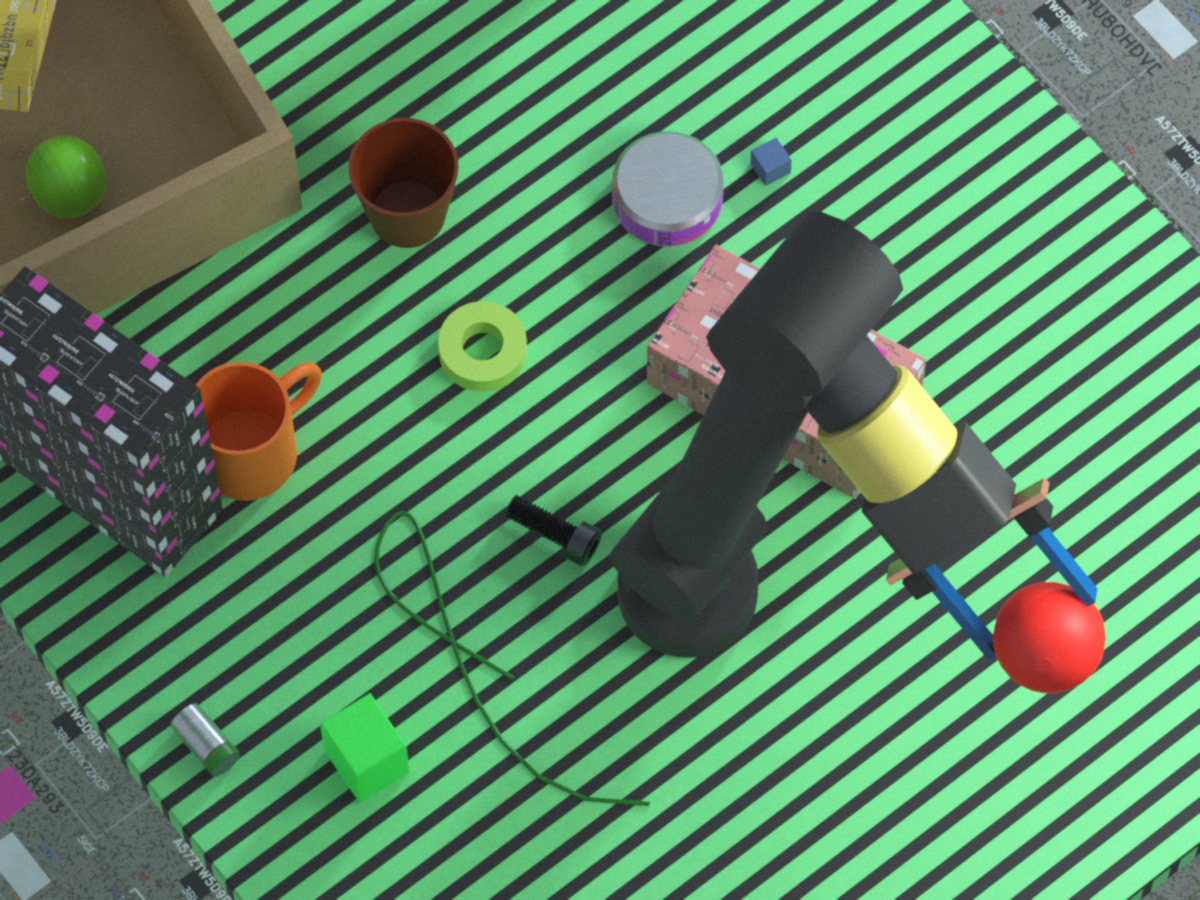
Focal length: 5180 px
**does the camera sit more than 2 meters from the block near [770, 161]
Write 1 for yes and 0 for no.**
1

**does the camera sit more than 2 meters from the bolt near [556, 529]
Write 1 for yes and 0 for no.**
1

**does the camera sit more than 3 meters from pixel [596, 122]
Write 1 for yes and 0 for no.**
1

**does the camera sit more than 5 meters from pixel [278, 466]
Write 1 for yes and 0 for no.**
0

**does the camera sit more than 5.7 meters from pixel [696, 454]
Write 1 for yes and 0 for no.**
0

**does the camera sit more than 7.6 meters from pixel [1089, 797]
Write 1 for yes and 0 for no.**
0

